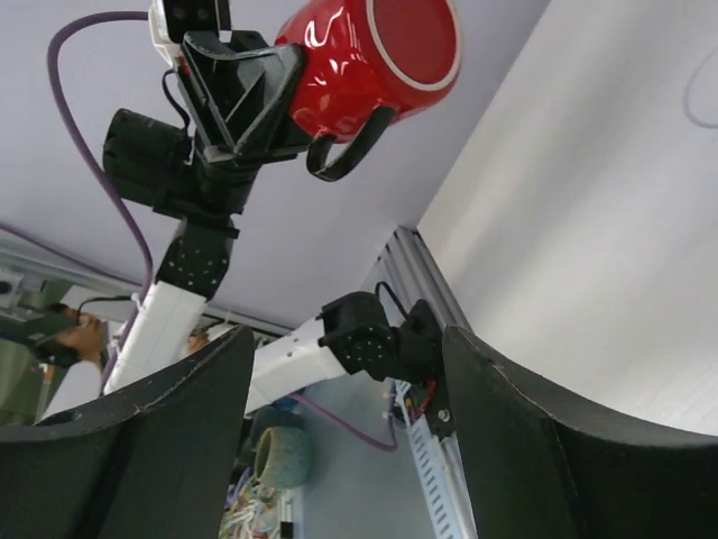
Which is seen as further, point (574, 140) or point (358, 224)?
point (358, 224)

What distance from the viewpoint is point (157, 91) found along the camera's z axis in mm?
624

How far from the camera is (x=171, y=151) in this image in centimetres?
36.6

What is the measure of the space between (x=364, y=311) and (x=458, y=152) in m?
0.38

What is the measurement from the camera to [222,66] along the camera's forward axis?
293mm

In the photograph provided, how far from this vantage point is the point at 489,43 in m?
0.65

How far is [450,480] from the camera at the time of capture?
1.512 feet

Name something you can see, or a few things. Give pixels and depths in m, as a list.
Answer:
- red cup (376, 56): 0.215 m

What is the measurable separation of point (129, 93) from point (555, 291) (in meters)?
0.62

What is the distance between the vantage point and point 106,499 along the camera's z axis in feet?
0.20

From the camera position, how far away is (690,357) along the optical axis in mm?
291

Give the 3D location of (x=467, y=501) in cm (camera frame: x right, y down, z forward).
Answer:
(10.7, 22.6, 43.2)

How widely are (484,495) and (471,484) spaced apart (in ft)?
0.04

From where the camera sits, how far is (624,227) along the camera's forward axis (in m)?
0.37

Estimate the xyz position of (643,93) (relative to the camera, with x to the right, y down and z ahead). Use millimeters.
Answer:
(257, -162, 392)

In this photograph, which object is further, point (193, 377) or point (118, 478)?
point (193, 377)

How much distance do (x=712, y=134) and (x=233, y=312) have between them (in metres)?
0.75

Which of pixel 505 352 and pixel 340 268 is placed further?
pixel 340 268
